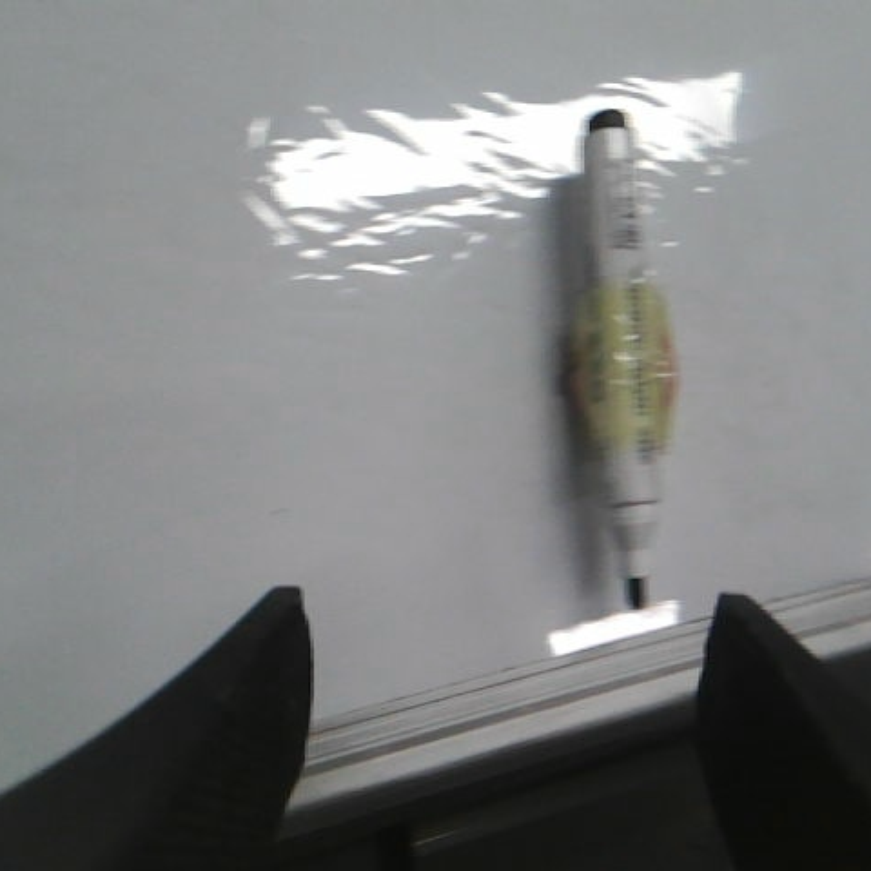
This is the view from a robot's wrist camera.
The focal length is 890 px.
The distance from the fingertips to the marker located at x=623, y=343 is 0.13 metres.
